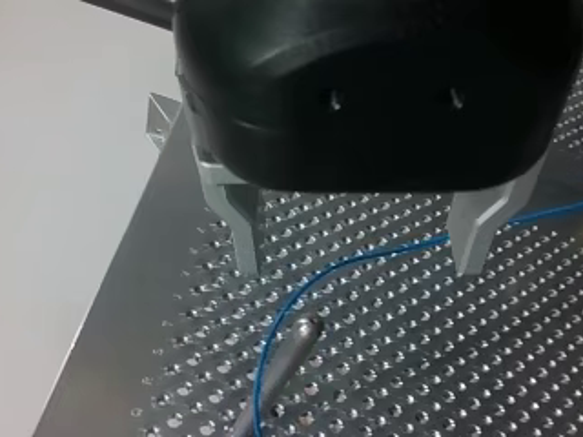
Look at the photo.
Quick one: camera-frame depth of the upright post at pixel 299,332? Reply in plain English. That's 8.6 inches.
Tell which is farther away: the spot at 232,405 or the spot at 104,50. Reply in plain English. I think the spot at 104,50.
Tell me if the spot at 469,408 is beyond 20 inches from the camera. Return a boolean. false
